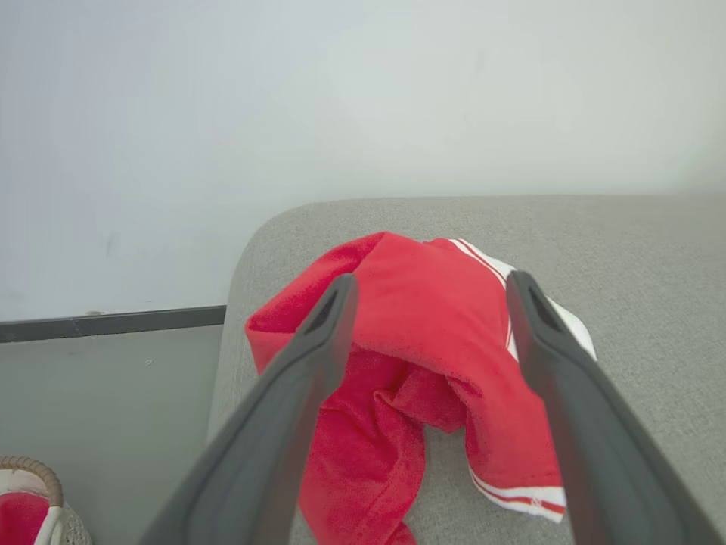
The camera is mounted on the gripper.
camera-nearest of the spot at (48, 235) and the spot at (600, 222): spot at (600, 222)
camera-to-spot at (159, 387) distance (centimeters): 58.6
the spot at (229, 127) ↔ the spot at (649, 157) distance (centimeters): 61.6
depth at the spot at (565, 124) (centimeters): 49.1
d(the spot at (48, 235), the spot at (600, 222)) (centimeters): 74.6
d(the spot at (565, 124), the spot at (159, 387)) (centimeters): 69.9
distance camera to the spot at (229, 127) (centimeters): 48.7
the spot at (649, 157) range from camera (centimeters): 53.1
